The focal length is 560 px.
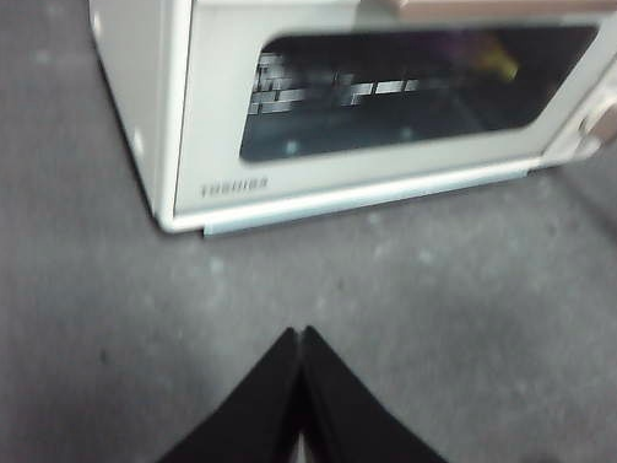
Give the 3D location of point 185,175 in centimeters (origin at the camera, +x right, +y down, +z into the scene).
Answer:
(-6.4, -2.9, 28.9)

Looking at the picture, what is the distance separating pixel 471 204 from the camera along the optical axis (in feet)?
1.446

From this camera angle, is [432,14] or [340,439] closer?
[340,439]

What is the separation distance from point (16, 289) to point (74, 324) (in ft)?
0.128

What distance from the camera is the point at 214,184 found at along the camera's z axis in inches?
12.00

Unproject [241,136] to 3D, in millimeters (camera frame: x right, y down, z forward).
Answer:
(-34, -48, 281)

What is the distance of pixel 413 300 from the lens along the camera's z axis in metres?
0.367

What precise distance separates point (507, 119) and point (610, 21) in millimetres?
81

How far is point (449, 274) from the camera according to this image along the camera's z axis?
0.389 metres

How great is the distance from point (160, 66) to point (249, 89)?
0.135 ft

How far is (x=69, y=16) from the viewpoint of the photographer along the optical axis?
1.533 ft

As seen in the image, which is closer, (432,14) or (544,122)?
(432,14)

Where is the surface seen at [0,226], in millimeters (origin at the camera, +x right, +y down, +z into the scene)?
(-182, -3, 328)

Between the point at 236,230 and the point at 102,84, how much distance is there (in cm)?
16.8

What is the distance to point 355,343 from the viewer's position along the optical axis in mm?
337

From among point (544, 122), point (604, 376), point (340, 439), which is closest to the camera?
point (340, 439)

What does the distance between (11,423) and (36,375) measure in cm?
2.4

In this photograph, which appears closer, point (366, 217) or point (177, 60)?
point (177, 60)

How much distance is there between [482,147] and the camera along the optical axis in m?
0.392

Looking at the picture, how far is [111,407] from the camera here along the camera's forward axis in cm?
28.1

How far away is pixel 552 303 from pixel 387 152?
163mm

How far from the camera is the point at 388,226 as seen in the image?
40.4cm

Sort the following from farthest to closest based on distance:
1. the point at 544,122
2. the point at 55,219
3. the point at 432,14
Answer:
1. the point at 544,122
2. the point at 55,219
3. the point at 432,14
